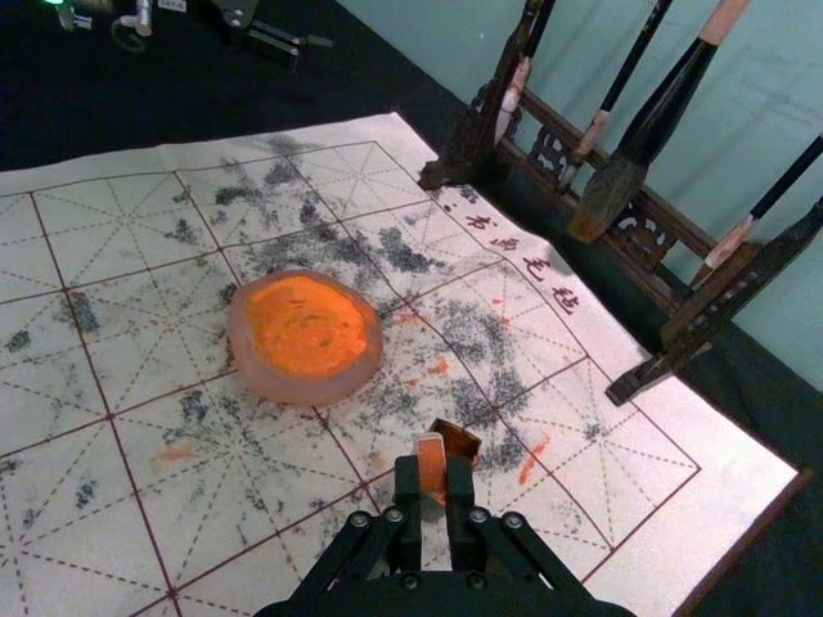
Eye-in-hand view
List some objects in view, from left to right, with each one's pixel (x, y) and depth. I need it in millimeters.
1. white calligraphy grid sheet: [139, 474], 249 mm
2. round paint dish: [302, 336], 312 mm
3. calligraphy brush: [512, 95], 403 mm
4. calligraphy brush: [598, 122], 345 mm
5. calligraphy brush: [621, 176], 324 mm
6. wooden brush rack: [639, 241], 357 mm
7. calligraphy brush: [736, 238], 291 mm

